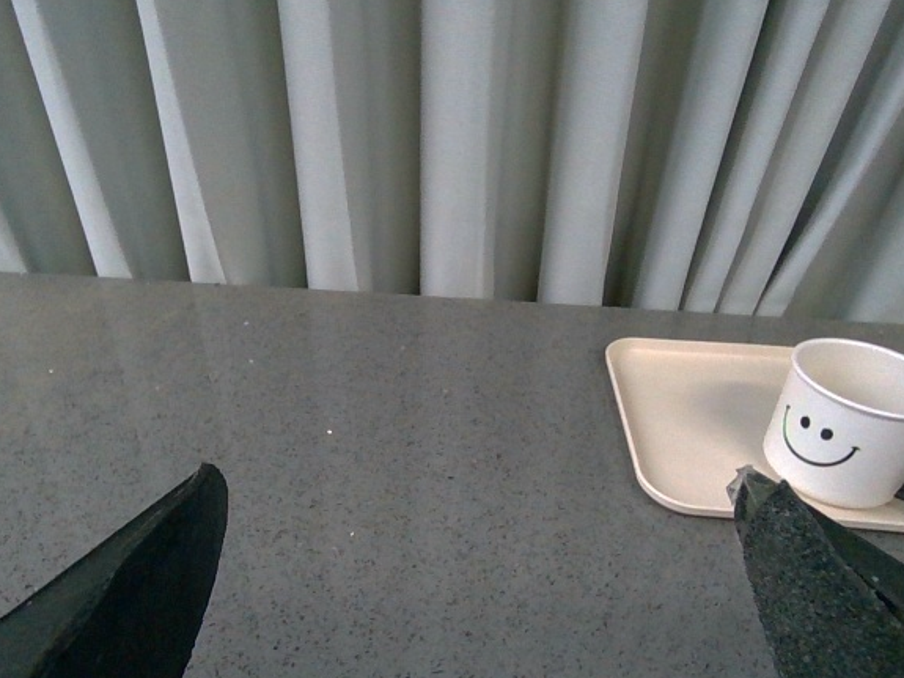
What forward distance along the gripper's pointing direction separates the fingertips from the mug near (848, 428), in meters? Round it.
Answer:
0.23 m
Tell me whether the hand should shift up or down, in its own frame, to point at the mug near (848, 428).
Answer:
down
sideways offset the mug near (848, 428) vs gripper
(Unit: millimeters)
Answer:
259 mm right
